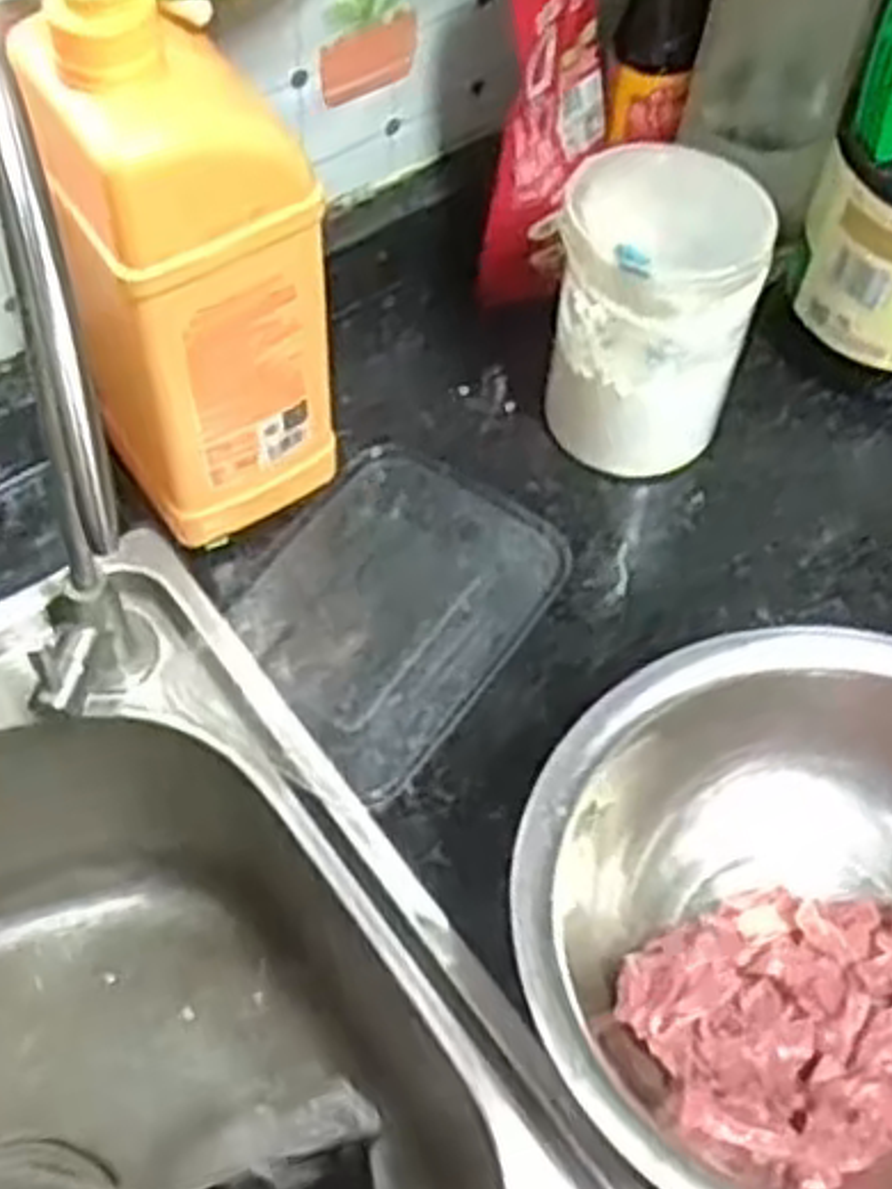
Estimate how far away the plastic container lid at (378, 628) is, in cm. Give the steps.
Opposite edges: (537, 514), (333, 761)
Physical span ≈ 14.3 cm
Span in the image = sqrt((537 - 333)^2 + (761 - 514)^2) = 320 px
Focal length ≈ 1370 px
Depth = focal length * physical span / span in the image = 1370 * 14.3 / 320 = 61.2 cm
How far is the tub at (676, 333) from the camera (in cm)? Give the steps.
Opposite edges: (674, 143), (648, 480)
Physical span ≈ 14.8 cm
Span in the image = sqrt((674 - 648)^2 + (480 - 143)^2) = 338 px
Depth = focal length * physical span / span in the image = 1370 * 14.8 / 338 = 60.0 cm
